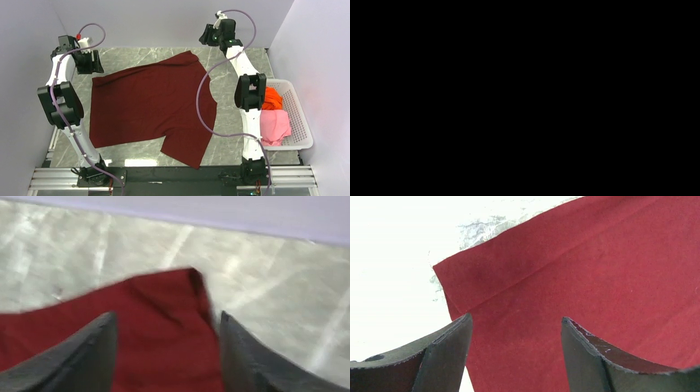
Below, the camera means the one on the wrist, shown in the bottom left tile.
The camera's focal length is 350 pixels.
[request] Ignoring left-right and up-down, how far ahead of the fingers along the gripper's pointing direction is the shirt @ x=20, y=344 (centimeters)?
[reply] 9.3 centimeters
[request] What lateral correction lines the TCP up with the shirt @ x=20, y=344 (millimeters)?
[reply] Left by 155 millimeters
